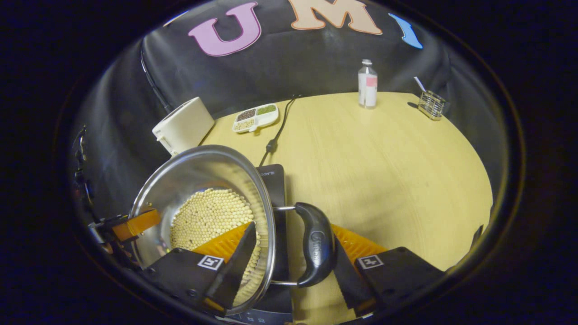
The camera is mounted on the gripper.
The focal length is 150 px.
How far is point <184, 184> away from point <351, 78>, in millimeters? 671mm
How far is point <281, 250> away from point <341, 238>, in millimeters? 80mm
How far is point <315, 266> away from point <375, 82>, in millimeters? 504mm
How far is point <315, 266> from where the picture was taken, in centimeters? 8.3cm
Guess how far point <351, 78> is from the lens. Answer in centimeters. 45.8cm
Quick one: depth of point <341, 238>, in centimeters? 10.8cm
